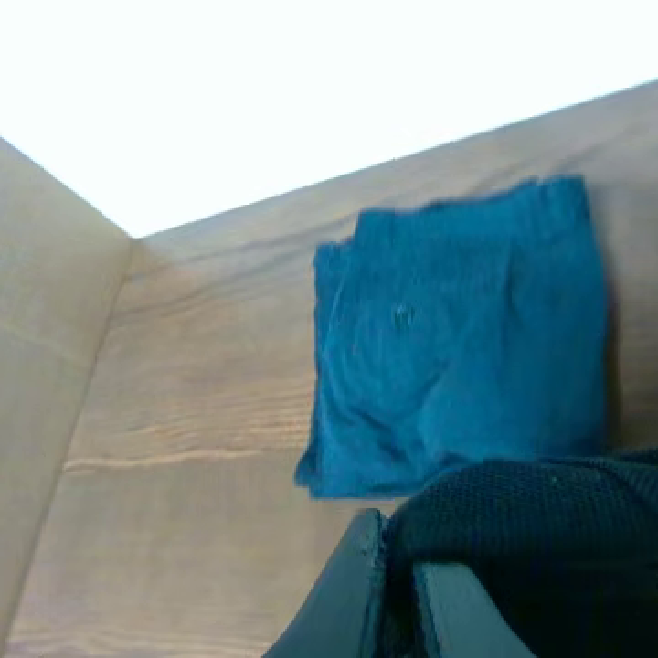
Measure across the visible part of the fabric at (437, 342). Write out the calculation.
True size ≈ 24.1 cm
Edges: (317, 364), (605, 314)
Apparent size = √((605 - 317)² + (364 - 314)²) = 292 px
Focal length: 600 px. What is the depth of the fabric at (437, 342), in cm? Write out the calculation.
Depth = focal length · true size / apparent size = 600 · 24.1 / 292 = 49.5 cm
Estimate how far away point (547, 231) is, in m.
0.465
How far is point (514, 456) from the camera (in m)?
0.393
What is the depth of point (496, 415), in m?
0.404
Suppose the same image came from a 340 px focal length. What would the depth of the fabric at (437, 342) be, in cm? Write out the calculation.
Depth = focal length · true size / apparent size = 340 · 24.1 / 292 = 28.1 cm
